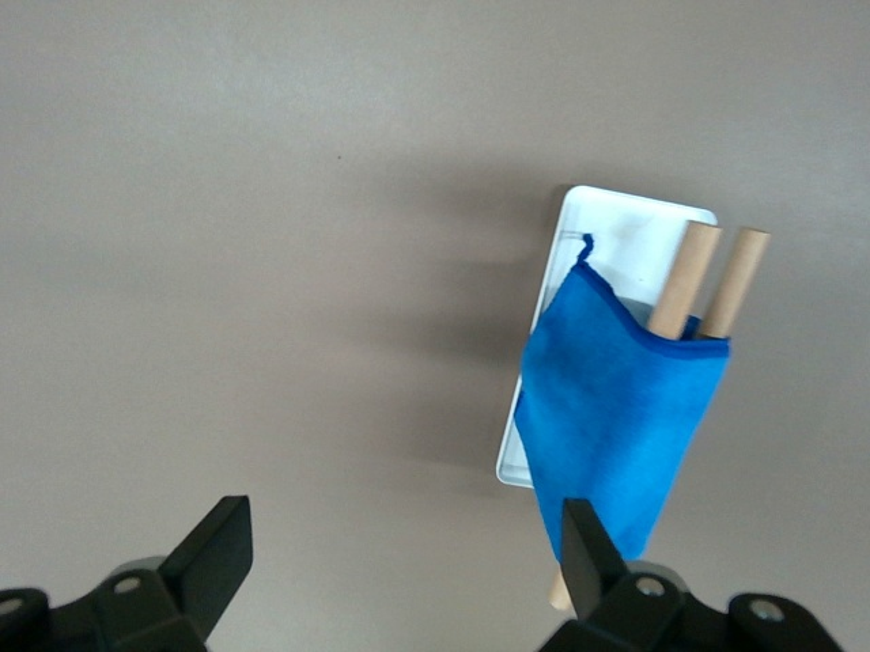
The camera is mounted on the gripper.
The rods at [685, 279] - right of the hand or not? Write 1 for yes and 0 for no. 1
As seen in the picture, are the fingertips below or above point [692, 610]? above
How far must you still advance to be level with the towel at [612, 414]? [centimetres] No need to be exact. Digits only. 13
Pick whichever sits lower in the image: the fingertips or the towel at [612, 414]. the fingertips
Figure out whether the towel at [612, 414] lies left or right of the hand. right
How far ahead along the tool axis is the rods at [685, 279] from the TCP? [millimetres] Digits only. 133
